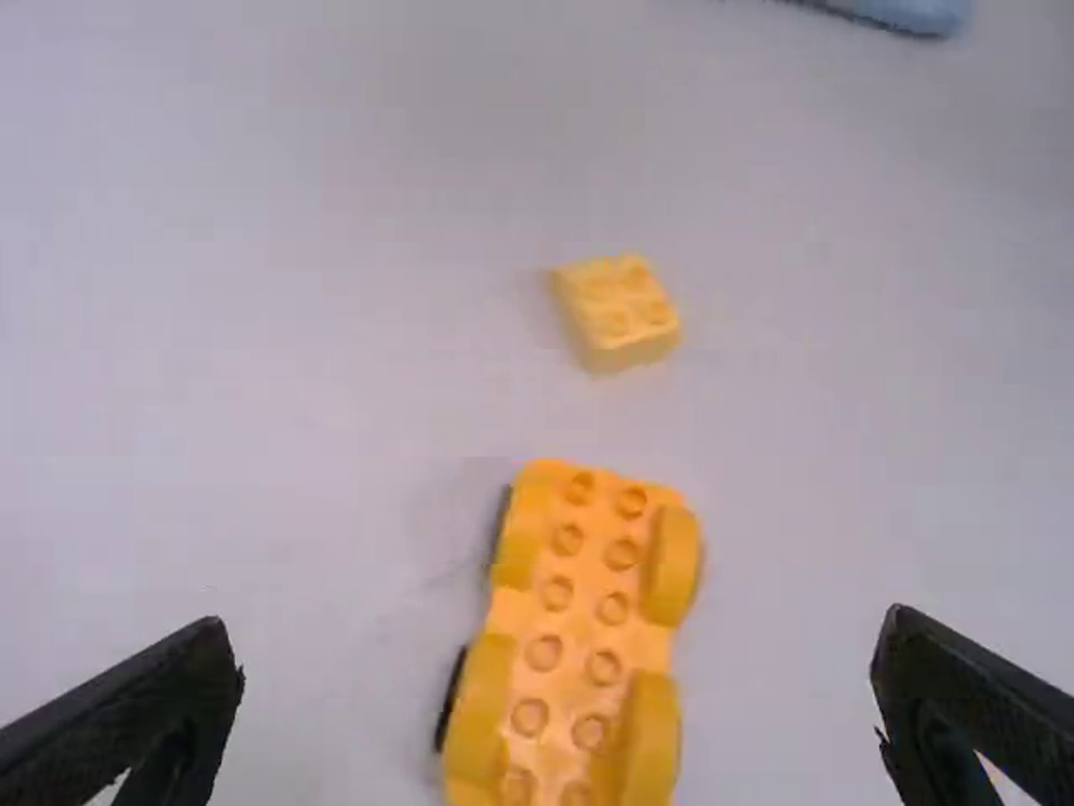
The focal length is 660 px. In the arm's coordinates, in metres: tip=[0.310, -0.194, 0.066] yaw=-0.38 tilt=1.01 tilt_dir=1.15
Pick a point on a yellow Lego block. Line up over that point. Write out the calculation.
Yellow Lego block: pixel (625, 319)
Spot straight below the gripper: (531, 716)
Error right in the picture: about 0.032 m
Error up in the picture: about 0.128 m
Picture right, in the arm's axes = (cos(yaw), sin(yaw)) = (cos(-0.38), sin(-0.38)) = (0.929, -0.371)
Picture up, in the arm's axes = (-sin(yaw), cos(yaw)) = (0.371, 0.929)
Move = error right * picture right + error up * picture up = 0.032 * (0.929, -0.371) + 0.128 * (0.371, 0.929) = (0.077, 0.107) m
New position = tip + move = (0.310, -0.194) + (0.077, 0.107) = (0.387, -0.087) m
Distance to move = sqrt(0.077^2 + 0.107^2) = 0.132 m
Already lined up (within 0.02 m)? 0.132 >= 0.02, so no
